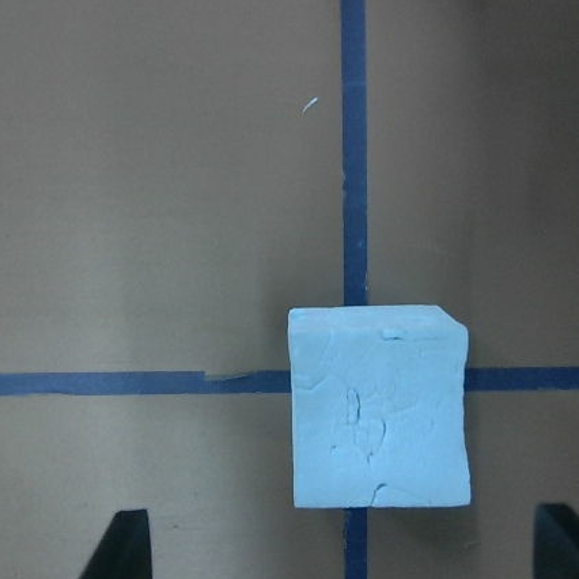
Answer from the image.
In the gripper frame, the vertical correction needed to align with the block at pixel (377, 370) is 1.1 inches up.
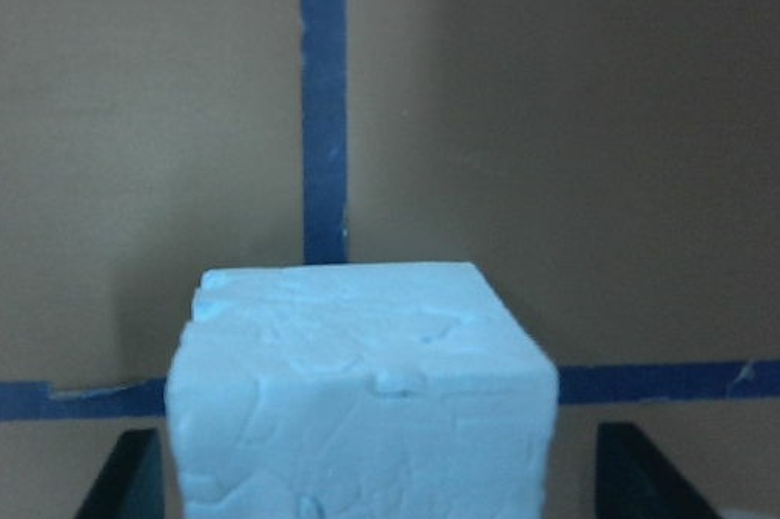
In the gripper frame, the vertical correction needed to align with the block at pixel (361, 407) is 1.2 inches up.
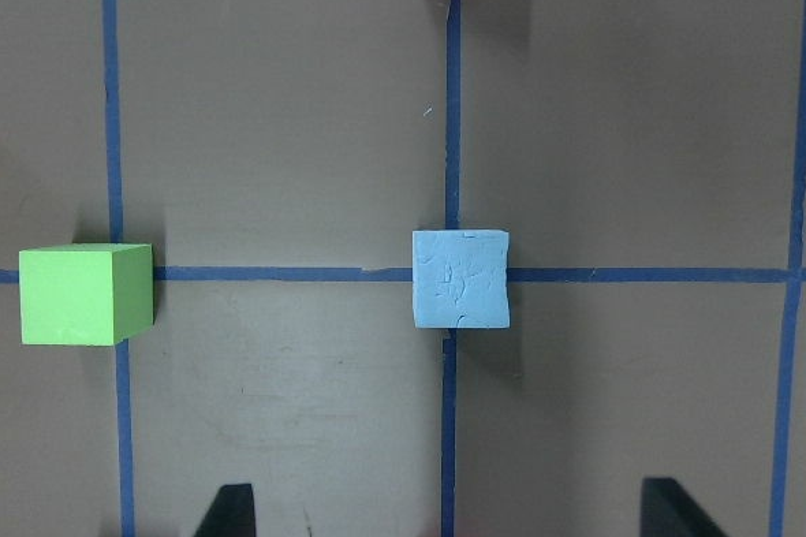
In the gripper frame, the vertical correction needed to align with the block at pixel (85, 293) is 0.5 inches up.
